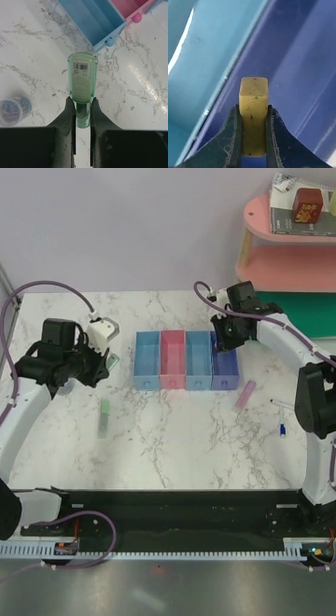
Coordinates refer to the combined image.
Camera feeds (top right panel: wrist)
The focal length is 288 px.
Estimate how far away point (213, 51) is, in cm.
22.7
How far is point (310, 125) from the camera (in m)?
0.221
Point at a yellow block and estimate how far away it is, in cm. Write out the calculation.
Location: (253, 111)
Opposite edges: (253, 77), (253, 156)
Span in pixels = 156 − 77 = 79 px
Actual span ≈ 3.8 cm
Distance = focal length × actual span ÷ span in pixels = 288 × 3.8 ÷ 79 = 13.9 cm
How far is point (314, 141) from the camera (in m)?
0.196
